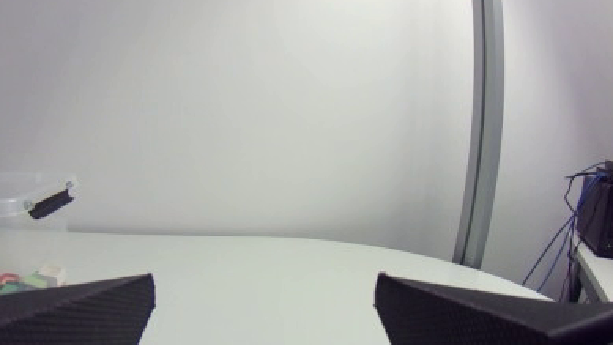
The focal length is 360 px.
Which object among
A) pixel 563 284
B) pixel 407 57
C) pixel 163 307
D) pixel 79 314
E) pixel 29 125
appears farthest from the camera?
pixel 563 284

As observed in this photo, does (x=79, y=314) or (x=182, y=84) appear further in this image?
(x=182, y=84)

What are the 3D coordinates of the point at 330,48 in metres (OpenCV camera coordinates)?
(0.059, -0.292, 0.806)

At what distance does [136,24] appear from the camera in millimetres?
681

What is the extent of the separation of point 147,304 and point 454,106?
38.35 inches

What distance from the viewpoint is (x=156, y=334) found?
37.2 cm

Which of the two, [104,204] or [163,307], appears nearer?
[163,307]

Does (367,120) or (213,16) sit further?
(367,120)

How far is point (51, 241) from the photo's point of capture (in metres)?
0.604

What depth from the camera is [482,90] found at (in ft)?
2.209

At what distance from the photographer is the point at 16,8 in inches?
22.97

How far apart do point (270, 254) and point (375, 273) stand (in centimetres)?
21.0

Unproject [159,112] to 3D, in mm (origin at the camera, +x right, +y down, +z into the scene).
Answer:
(-314, -133, 724)

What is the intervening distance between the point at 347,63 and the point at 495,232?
709 mm

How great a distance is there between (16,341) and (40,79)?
84.8 cm

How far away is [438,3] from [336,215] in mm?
644

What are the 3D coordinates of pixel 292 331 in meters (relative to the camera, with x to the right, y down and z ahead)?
(-0.015, 0.200, 0.420)

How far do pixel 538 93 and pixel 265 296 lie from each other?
109.6 centimetres

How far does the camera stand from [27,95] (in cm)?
62.8

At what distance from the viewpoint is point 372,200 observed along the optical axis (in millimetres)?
890

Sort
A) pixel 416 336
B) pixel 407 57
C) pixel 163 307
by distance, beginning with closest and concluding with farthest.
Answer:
pixel 416 336
pixel 163 307
pixel 407 57

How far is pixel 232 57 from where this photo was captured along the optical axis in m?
0.751

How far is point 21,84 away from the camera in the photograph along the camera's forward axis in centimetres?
61.9
